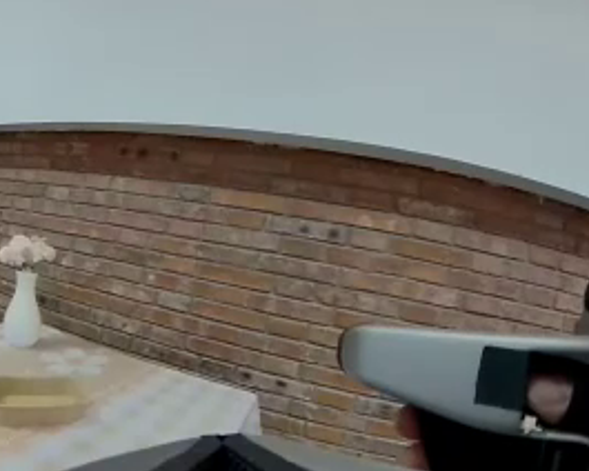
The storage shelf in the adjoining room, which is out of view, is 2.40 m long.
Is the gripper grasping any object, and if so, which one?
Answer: No object is visibly held by the gripper in this view.
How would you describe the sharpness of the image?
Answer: The image is somewhat soft and blurry, with limited fine detail.
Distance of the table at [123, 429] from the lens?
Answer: 47.2 centimeters.
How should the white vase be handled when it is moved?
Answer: Grip its body gently and keep it upright.
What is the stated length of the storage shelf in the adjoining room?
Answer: 2.40 m
